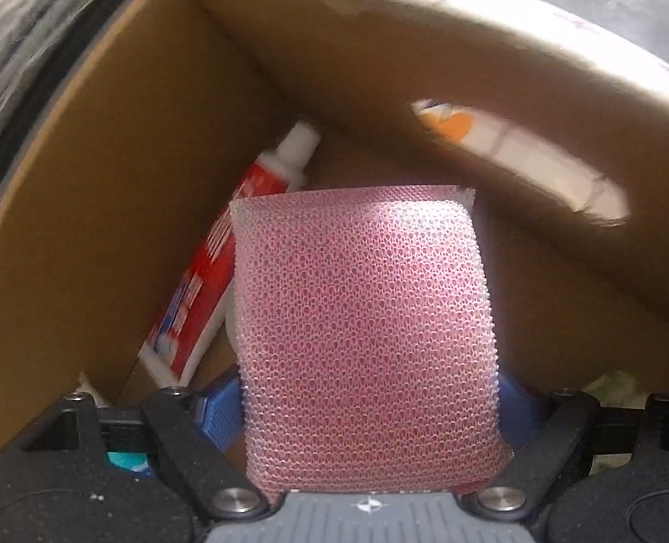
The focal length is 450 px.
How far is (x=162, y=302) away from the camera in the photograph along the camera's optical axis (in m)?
0.224

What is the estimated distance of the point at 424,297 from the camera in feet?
0.415

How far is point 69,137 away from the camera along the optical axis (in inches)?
5.66

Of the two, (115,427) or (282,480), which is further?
(282,480)

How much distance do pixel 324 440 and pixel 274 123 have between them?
0.159m

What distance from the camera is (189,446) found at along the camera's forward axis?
0.240 ft

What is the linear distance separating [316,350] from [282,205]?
0.150 ft

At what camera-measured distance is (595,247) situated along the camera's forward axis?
5.91 inches

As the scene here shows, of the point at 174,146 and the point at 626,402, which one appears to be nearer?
the point at 626,402

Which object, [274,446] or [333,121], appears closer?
[274,446]

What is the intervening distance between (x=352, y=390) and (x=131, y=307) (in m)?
0.138

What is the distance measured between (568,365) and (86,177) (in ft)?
0.684

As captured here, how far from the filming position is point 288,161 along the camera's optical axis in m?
0.208

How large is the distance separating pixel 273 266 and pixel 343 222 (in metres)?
0.024

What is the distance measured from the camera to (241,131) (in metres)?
0.206

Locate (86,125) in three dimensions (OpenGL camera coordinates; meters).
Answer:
(-0.094, 0.054, -0.147)

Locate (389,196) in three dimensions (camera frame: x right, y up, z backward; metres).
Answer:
(0.017, 0.023, -0.136)

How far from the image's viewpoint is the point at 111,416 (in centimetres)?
8.0

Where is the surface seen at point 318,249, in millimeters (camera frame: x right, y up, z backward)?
(-5, 6, -133)

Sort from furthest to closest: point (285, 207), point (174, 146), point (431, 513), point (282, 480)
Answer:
point (174, 146) → point (285, 207) → point (282, 480) → point (431, 513)

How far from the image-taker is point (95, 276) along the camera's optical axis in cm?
18.4

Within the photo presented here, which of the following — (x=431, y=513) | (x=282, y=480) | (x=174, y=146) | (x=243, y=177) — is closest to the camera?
(x=431, y=513)

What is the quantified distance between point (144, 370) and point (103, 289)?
5.7cm
